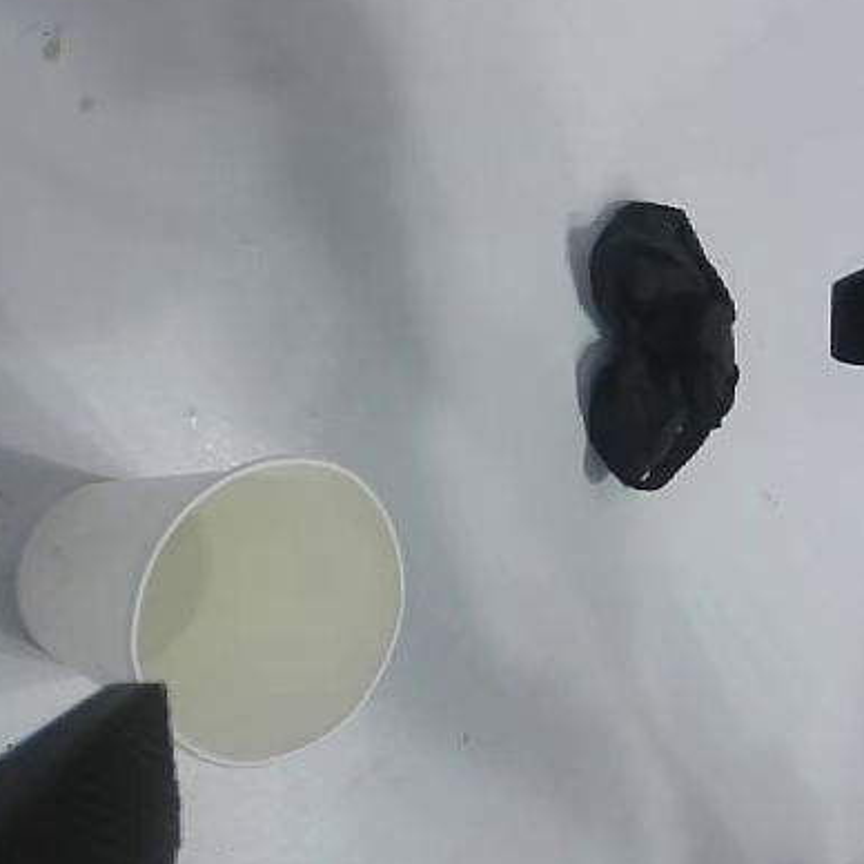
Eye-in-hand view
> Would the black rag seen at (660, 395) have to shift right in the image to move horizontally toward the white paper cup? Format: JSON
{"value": "no"}
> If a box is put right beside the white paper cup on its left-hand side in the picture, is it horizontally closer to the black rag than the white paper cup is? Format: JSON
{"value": "no"}
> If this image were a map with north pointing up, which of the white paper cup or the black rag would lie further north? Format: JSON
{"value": "the black rag"}
